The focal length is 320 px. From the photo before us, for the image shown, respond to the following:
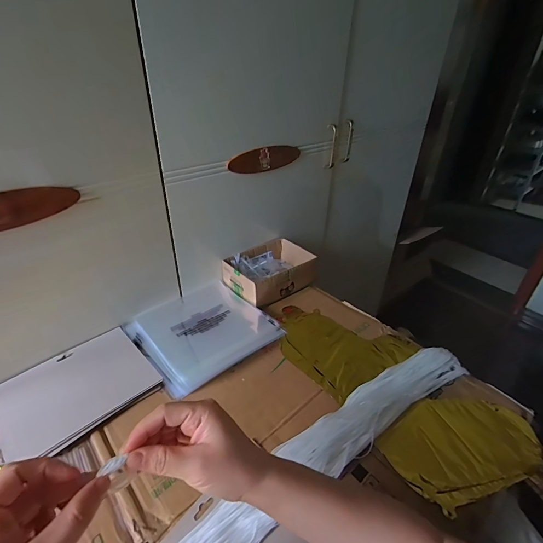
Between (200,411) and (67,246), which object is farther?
(67,246)

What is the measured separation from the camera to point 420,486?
1.386 feet

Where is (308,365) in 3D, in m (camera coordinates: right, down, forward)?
(0.065, 0.167, 0.572)

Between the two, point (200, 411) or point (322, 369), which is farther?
point (322, 369)

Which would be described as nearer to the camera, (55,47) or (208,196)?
(55,47)

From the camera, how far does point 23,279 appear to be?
0.581 meters

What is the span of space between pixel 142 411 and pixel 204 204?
50.0cm

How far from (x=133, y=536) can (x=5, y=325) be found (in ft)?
1.394

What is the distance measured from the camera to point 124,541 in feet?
1.171

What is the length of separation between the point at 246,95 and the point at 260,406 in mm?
608

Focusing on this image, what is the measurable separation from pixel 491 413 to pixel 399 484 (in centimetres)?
21.9

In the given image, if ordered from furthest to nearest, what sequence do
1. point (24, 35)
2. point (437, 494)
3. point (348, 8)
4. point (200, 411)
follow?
point (348, 8)
point (24, 35)
point (437, 494)
point (200, 411)

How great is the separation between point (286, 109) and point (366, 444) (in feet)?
2.228

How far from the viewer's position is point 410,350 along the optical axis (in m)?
0.600

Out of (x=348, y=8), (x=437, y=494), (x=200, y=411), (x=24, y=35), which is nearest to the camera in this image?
(x=200, y=411)

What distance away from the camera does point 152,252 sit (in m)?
0.688

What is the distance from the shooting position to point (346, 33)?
2.250ft

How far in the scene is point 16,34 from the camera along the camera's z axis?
54.0 centimetres

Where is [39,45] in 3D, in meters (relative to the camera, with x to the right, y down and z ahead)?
(-0.400, -0.389, 0.557)

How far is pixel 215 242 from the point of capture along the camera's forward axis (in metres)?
0.846

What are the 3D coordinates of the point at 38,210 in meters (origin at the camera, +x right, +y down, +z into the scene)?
(-0.319, -0.083, 0.443)

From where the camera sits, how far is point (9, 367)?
1.884 feet

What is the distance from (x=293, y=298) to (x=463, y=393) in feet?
1.194
